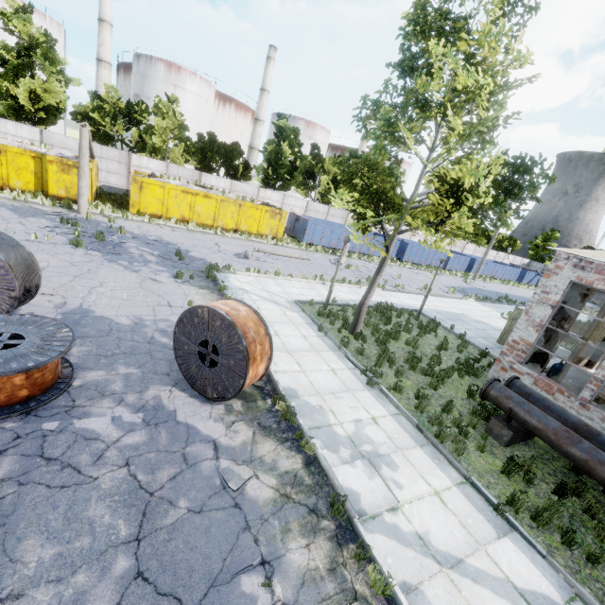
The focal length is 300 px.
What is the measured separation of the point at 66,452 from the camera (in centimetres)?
472

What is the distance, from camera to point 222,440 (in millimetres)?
5695

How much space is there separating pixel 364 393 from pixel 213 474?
463 centimetres

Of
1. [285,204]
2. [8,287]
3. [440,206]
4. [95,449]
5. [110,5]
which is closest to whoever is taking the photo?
[95,449]

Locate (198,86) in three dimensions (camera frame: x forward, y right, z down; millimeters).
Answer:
(49844, -17212, -35592)

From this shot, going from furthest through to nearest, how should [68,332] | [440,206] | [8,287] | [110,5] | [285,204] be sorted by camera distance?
[110,5] → [285,204] → [440,206] → [8,287] → [68,332]

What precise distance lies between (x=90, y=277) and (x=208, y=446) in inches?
328

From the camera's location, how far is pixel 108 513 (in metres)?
4.11

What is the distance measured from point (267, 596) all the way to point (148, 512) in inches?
75.4

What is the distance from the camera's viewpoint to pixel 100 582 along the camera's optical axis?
3457mm

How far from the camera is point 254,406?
6.75 metres

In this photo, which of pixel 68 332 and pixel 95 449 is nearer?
pixel 95 449

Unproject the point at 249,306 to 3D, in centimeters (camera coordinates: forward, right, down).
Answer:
(660, -117, 9)

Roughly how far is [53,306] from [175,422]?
548 centimetres

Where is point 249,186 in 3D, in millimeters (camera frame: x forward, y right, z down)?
(30750, -5429, -11771)

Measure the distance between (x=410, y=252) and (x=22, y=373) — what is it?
34757 millimetres

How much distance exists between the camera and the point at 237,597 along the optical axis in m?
3.62

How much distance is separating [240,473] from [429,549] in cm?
326

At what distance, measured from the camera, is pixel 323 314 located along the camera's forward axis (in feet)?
41.7

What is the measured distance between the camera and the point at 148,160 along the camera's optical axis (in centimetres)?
2627

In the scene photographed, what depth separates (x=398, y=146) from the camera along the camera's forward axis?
10.4 m

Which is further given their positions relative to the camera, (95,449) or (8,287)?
(8,287)

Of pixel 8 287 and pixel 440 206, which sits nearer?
pixel 8 287
